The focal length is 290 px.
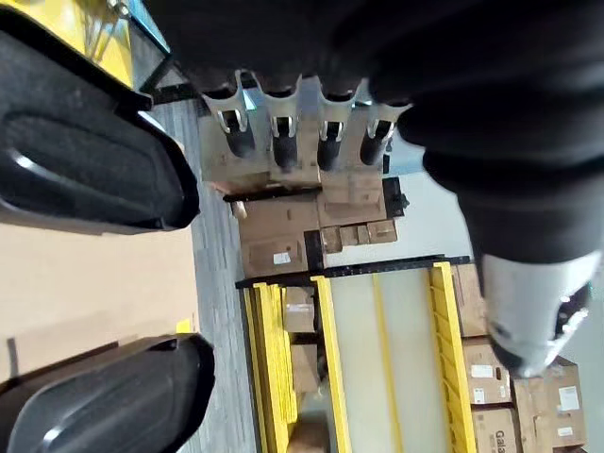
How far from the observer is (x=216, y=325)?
133.6cm

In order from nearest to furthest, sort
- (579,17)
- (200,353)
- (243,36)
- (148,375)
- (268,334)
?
(579,17) → (243,36) → (148,375) → (200,353) → (268,334)

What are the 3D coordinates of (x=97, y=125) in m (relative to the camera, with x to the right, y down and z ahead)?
(-0.222, -0.124, 0.310)

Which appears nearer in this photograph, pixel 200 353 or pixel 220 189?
pixel 200 353

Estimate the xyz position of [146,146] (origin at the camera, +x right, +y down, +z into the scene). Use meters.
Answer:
(-0.205, -0.122, 0.373)

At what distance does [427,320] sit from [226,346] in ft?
4.055

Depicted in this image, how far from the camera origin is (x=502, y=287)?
0.102 meters

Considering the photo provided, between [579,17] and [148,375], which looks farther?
[148,375]

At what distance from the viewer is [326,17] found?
0.070 m

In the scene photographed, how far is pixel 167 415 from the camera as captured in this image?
1.280 ft

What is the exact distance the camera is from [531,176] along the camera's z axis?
3.76 inches

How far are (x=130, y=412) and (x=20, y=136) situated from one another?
0.300 meters

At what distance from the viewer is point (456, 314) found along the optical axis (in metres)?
1.536

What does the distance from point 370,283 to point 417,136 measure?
1882mm

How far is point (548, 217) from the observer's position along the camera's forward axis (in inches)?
3.92

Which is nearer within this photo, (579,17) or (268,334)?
(579,17)

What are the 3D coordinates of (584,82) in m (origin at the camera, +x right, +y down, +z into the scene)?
(0.058, -0.034, 0.061)

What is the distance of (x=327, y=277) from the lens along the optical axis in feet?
5.348

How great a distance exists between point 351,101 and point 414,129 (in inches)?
3.36

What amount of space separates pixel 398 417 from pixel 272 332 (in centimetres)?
106.0

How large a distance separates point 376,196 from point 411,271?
60.8cm

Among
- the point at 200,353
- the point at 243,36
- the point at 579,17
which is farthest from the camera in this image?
the point at 200,353

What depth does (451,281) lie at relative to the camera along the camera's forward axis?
1.551m
